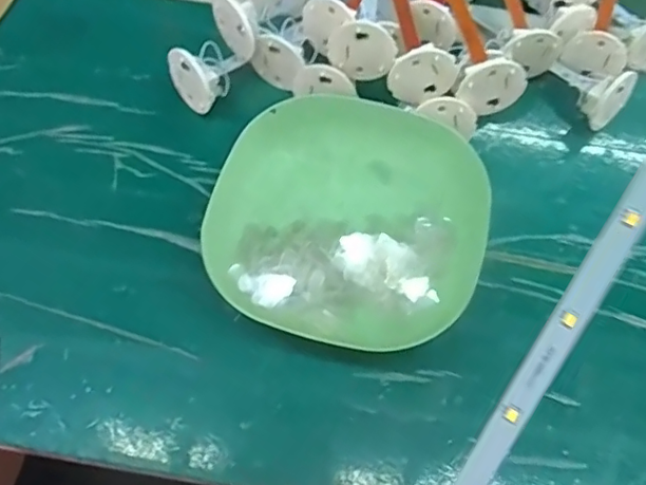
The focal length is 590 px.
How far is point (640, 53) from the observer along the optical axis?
1.261 feet

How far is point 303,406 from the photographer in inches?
11.65

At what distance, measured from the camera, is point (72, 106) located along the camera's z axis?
14.80 inches

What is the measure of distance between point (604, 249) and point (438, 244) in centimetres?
16.0

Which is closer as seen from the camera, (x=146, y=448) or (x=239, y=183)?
(x=146, y=448)

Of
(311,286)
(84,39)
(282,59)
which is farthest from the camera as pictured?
(84,39)

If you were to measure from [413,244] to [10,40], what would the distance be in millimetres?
297

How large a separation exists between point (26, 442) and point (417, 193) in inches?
9.33

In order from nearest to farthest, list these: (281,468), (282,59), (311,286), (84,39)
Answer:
1. (281,468)
2. (311,286)
3. (282,59)
4. (84,39)

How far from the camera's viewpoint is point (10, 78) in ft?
1.259

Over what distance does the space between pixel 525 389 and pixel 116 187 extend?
265 mm

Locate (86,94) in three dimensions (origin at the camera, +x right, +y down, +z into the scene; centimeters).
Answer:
(-14.7, -9.2, 38.1)

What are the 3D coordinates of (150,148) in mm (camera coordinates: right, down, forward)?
(-104, -57, 367)

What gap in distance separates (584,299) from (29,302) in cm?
27.6

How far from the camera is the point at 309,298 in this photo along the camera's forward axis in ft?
1.030

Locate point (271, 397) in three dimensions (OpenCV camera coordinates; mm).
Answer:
(-25, 78, 297)

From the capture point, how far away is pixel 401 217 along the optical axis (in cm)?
34.0

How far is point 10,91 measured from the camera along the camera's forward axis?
38.0cm

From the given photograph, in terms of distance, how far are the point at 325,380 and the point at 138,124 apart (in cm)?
19.8

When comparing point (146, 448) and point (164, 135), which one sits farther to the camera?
point (164, 135)

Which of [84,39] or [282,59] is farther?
[84,39]

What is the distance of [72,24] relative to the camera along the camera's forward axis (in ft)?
1.332

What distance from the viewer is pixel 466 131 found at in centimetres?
34.9
